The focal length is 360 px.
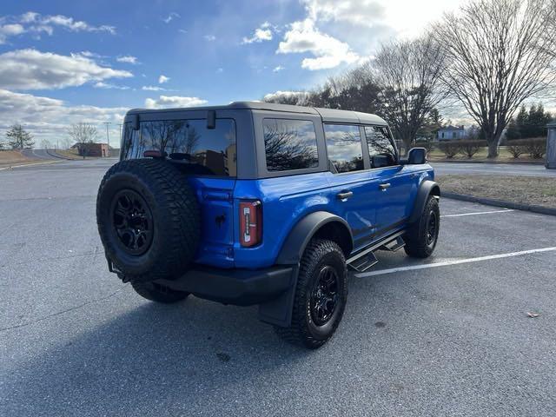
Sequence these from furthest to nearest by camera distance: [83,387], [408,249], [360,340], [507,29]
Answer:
[507,29]
[408,249]
[360,340]
[83,387]

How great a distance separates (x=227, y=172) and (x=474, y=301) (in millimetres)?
2897

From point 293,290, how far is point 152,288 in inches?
54.1

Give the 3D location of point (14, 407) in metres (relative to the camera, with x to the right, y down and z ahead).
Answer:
(-1.66, 1.25, 2.30)

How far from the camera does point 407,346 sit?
294cm

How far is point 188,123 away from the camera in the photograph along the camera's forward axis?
9.56 feet

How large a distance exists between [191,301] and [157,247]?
1556 mm

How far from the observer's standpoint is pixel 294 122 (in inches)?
120

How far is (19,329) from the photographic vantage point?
325 centimetres

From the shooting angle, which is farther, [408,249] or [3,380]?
[408,249]

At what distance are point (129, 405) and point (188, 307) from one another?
55.8 inches

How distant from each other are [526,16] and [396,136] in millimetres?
16037

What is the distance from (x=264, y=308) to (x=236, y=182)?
0.97 meters

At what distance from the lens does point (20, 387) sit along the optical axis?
2.48m

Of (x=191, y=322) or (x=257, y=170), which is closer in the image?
(x=257, y=170)

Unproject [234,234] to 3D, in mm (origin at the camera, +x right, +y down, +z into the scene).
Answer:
(-304, 188, 2582)

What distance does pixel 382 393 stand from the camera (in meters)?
2.39

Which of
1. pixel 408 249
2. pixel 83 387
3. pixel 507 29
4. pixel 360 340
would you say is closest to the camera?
pixel 83 387

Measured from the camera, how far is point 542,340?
2.98m

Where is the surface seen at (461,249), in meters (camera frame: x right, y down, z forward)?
(2.79, 0.63, 5.54)

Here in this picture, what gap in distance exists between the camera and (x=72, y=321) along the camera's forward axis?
11.1ft

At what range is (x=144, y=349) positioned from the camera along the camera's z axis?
2.95 meters
